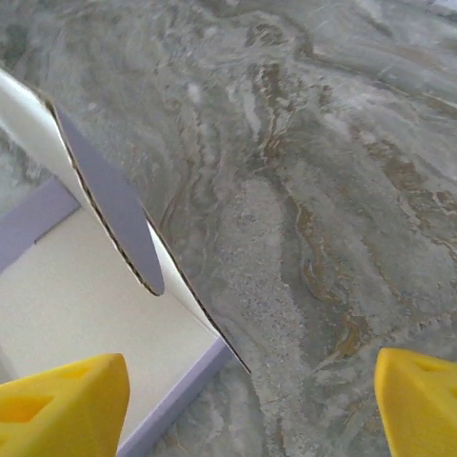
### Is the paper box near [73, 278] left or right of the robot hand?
Left.

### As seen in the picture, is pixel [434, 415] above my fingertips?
No.

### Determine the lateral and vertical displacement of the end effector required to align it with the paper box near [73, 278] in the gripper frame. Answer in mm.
Left 141 mm, down 92 mm.

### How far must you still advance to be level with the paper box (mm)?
184 mm.

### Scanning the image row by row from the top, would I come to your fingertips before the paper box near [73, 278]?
No.

